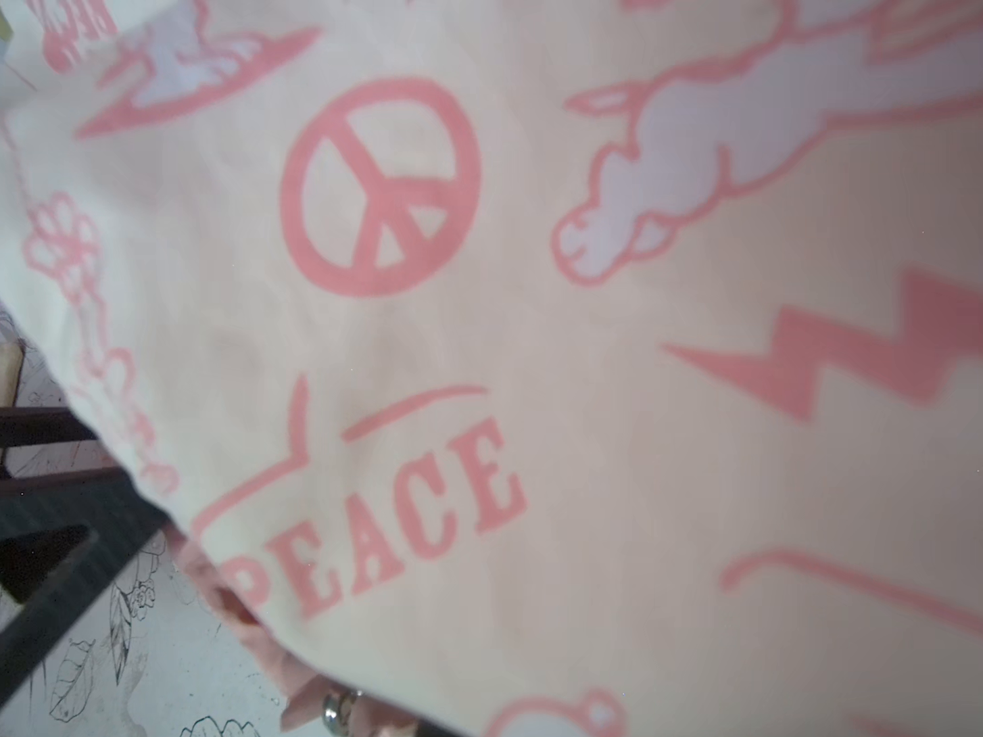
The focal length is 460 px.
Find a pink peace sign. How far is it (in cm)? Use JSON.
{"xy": [393, 195], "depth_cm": 6.0}
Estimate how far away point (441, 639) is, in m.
0.063
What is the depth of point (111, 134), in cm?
6.9
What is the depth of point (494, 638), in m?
0.061
